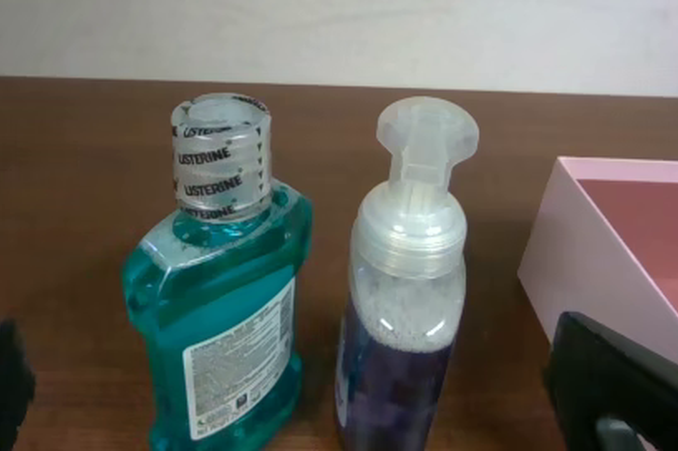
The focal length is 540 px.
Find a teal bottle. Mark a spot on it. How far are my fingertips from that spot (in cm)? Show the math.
Where the fingertips would meet: at (287, 344), depth ≈ 9.5 cm
Teal bottle: at (216, 261), depth ≈ 17.4 cm
Forward = object depth - fingertip depth = 17.4 - 9.5 = 7.9 cm
Right of the fingertips ≈ -2.4 cm
Down from the fingertips ≈ 0.1 cm
Total distance = √(forward² + right² + down²) = √(7.9² + (-2.4)² + 0.1²) = 8.3 cm
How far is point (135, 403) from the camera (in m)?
0.266
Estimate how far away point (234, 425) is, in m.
0.220
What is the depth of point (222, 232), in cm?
17.6
